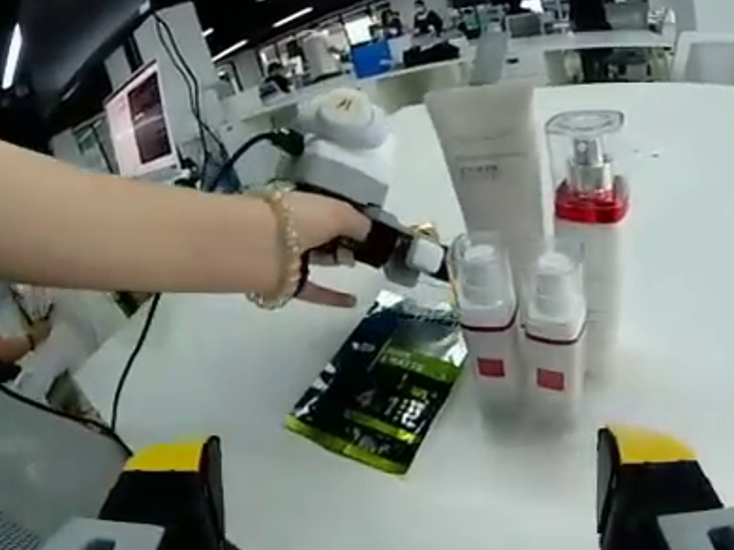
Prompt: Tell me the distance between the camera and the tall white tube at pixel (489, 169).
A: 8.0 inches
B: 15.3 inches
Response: A

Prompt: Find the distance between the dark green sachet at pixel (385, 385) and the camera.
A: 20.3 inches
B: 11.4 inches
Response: B

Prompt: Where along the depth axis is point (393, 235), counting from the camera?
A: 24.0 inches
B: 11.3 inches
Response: B

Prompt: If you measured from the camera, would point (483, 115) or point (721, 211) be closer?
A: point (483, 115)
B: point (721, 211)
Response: A

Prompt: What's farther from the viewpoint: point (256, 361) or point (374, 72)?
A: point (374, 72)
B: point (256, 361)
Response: A

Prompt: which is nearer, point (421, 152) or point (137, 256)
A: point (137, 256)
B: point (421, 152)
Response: A

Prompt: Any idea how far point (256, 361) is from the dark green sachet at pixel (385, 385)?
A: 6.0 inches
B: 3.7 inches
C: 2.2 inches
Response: A

